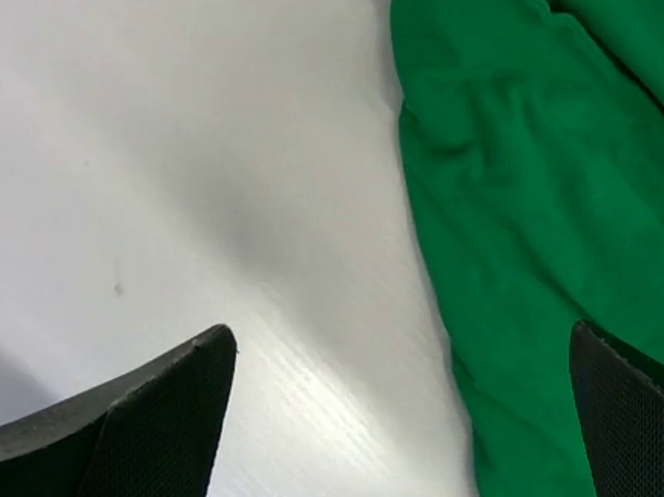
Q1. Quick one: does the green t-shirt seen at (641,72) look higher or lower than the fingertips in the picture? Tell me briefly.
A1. In the picture, the green t-shirt seen at (641,72) appears higher than the fingertips.

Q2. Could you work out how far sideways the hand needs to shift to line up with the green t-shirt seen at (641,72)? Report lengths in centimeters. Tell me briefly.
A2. 11.7cm right, approximately.

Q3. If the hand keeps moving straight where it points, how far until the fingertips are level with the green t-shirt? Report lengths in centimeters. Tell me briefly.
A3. 17.1cm.

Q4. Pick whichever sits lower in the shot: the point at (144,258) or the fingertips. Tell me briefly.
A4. In the shot, the fingertips appear lower than the point at (144,258).

